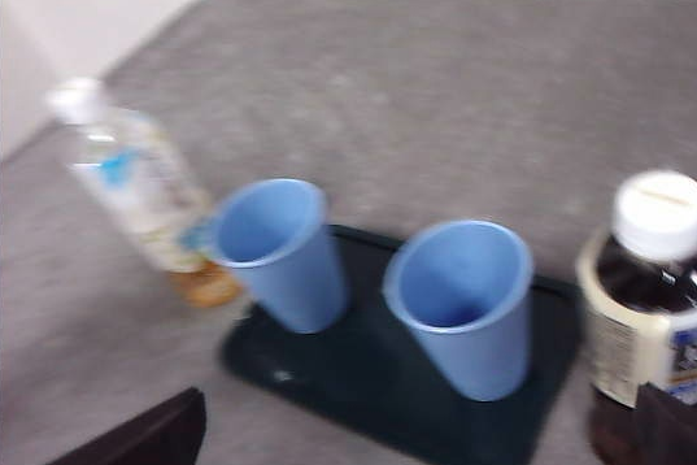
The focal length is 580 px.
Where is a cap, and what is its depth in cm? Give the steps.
Location: (661, 207)
Edge pixels: (661, 170), (661, 260)
Span in the image = 260 - 170 = 90 px
Physical span: about 3.3 cm
Depth = focal length * physical span / span in the image = 580 * 3.3 / 90 = 21.3 cm
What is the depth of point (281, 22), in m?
0.85
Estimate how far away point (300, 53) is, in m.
0.78
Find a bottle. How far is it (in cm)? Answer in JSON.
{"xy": [661, 279], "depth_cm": 22.5}
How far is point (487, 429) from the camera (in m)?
0.39
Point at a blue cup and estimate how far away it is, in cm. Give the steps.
Location: (456, 286)
Edge pixels: (453, 387), (460, 221)
Span in the image = sqrt((460 - 453)^2 + (387 - 221)^2) = 166 px
Physical span: about 11.1 cm
Depth = focal length * physical span / span in the image = 580 * 11.1 / 166 = 38.8 cm
